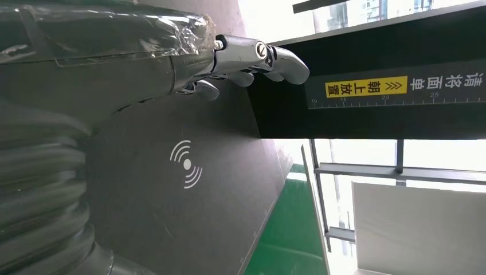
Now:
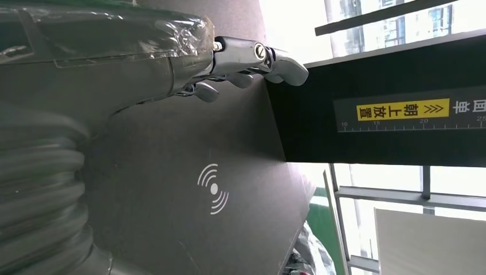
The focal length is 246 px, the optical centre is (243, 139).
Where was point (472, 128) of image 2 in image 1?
[426, 103]
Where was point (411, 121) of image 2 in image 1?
[374, 97]
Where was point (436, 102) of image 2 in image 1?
[396, 80]
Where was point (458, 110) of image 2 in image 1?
[414, 87]
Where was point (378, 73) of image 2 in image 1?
[345, 51]
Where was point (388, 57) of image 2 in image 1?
[353, 35]
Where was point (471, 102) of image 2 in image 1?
[425, 79]
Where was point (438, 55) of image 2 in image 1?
[398, 34]
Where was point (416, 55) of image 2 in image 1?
[379, 33]
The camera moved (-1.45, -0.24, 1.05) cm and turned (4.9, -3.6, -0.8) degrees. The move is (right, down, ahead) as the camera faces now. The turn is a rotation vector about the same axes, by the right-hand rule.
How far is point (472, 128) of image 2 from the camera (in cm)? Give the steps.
In image 1: (426, 103)
Lens distortion: small
Corrected for the turn = (426, 103) rotated by (-4.9, 3.6, 0.8) degrees = (450, 126)
Shift in x = 450 − 472 = -22 px
Pixels from centre = 450 − 243 = 207 px
Depth = (focal length × move right − pixels from centre × move ahead) / shift = (246 × (-1.45) − 207 × 1.05) / (-22) = (-356.7 − 217.35) / (-22) = -574.05 / (-22) = 26.1 cm
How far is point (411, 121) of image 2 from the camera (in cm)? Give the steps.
In image 1: (374, 97)
Lens distortion: small
Corrected for the turn = (374, 97) rotated by (-4.9, 3.6, 0.8) degrees = (393, 119)
Shift in x = 393 − 411 = -18 px
Pixels from centre = 393 − 243 = 150 px
Depth = (focal length × move right − pixels from centre × move ahead) / shift = (246 × (-1.45) − 150 × 1.05) / (-18) = (-356.7 − 157.5) / (-18) = -514.2 / (-18) = 28.6 cm
